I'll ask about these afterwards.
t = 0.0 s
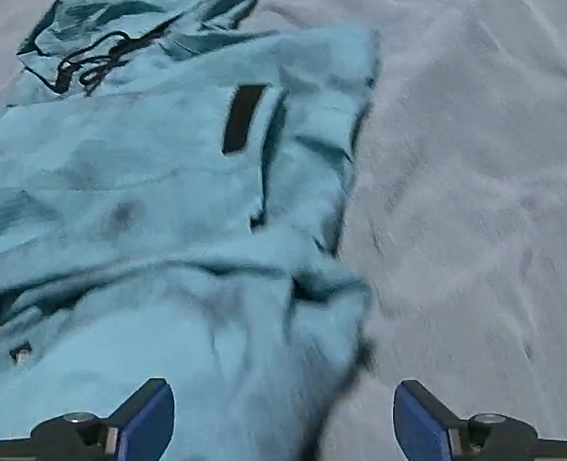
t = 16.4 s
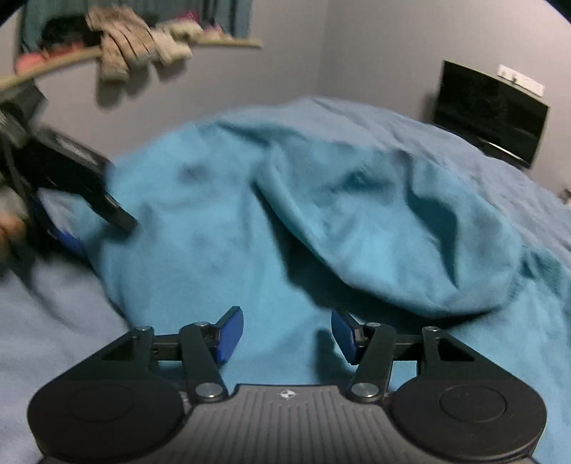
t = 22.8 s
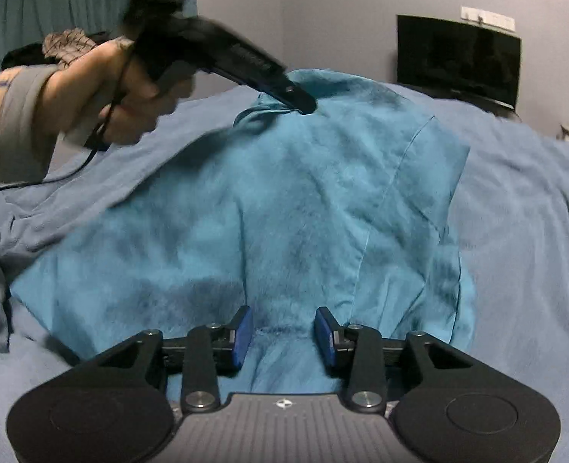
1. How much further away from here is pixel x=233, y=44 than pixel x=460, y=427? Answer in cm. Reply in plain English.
My estimate is 12.4 centimetres.
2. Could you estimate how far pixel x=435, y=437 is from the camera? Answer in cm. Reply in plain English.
That's 3.9 centimetres.
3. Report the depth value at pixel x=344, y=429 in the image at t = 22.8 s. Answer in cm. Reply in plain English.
About 4.7 centimetres from the camera.
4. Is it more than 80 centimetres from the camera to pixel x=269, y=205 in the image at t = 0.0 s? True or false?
false
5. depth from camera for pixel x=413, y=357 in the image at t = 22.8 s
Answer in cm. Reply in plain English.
Estimated at 7.4 centimetres.
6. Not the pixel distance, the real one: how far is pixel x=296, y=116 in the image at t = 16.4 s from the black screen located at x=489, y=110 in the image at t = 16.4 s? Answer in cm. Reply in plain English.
Around 146.6 centimetres, point to point.
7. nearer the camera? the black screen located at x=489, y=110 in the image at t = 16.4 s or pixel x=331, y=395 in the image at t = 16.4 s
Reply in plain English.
I'd say pixel x=331, y=395 in the image at t = 16.4 s.
